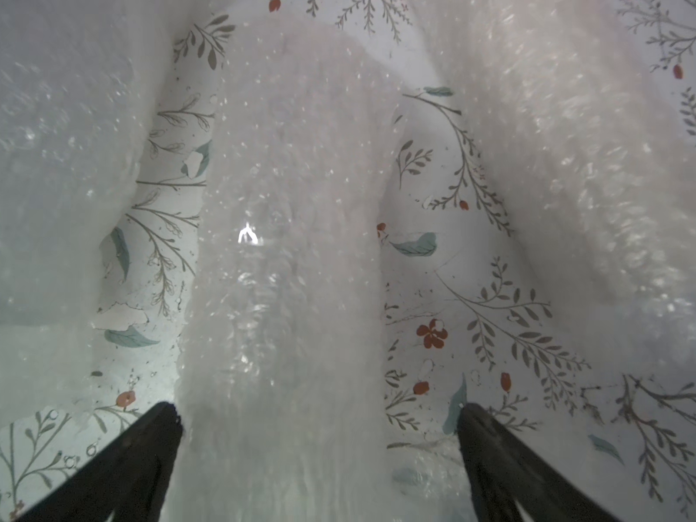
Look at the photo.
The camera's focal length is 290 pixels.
How far is the bubble wrap seen at (x=621, y=222) laterally from where the fingertips are?
[A] left by 13.0 centimeters
[B] right by 13.0 centimeters
B
What advance is still needed to bring the fingertips level with the bubble wrap seen at (x=621, y=222)?
[A] 5.7 centimeters
[B] 3.1 centimeters
A
